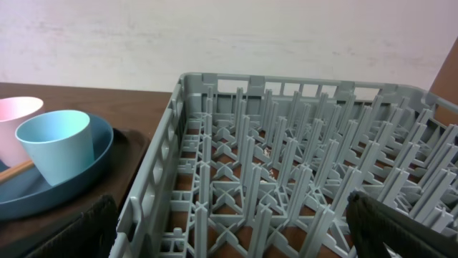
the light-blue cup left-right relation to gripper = left
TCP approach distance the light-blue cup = 15.1 cm
